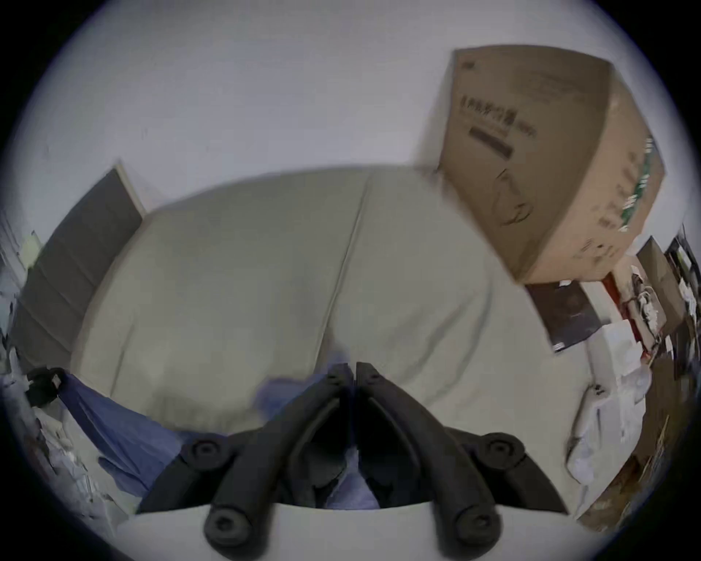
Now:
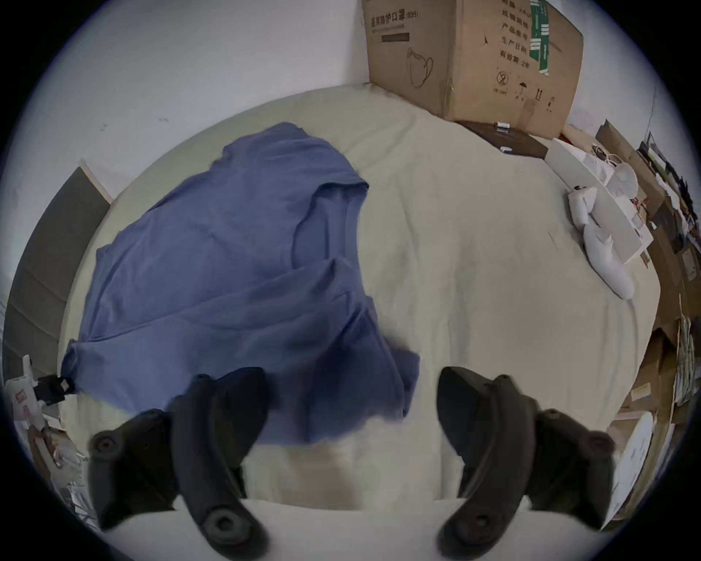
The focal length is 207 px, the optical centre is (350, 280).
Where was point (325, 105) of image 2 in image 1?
[399, 221]
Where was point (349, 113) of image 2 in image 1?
[428, 257]
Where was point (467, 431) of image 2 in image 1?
on the gripper
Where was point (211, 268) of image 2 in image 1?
hidden
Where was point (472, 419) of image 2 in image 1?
on the gripper
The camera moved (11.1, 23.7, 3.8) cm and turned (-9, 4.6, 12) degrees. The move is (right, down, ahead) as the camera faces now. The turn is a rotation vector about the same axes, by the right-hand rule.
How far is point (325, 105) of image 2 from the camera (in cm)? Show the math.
Same point in image 1: (399, 221)
Lens distortion: too large to triangulate
Depth ≈ 43.2 cm
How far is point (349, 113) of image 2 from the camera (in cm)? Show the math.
Same point in image 1: (428, 257)
Lens distortion: too large to triangulate
Depth ≈ 37.1 cm
